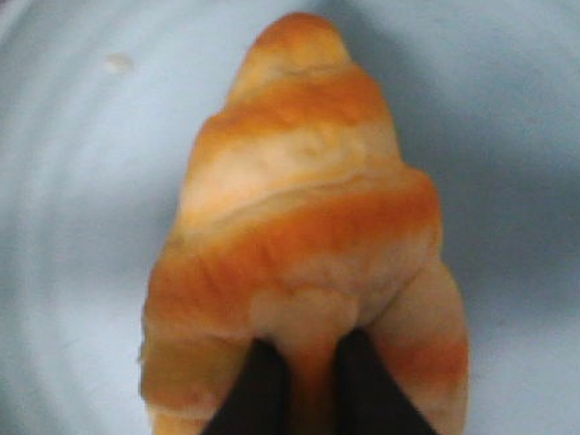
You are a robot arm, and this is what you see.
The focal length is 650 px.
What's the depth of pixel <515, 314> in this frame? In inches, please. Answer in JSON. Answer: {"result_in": 7.2}
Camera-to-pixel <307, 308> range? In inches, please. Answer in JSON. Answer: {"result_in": 4.4}
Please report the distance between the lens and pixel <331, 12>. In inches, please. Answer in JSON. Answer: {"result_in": 6.4}
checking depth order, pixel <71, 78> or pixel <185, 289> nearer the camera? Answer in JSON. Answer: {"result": "pixel <185, 289>"}
